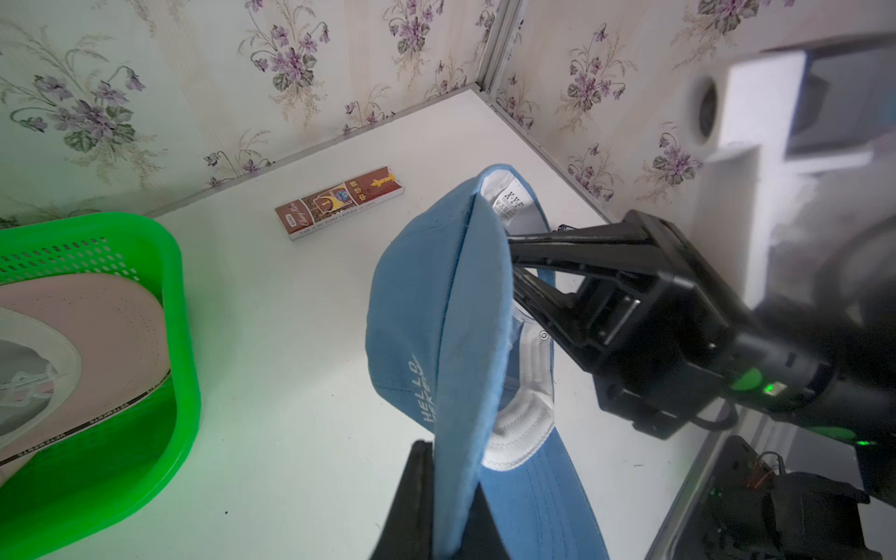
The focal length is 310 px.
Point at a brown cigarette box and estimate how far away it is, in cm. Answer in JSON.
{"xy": [340, 201], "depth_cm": 47.9}
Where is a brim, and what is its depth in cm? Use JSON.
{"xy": [101, 310], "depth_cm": 33.9}
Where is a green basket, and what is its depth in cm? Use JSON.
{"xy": [91, 479], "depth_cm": 30.3}
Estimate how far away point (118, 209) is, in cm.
42.1
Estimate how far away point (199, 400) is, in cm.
27.4
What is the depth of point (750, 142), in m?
0.108
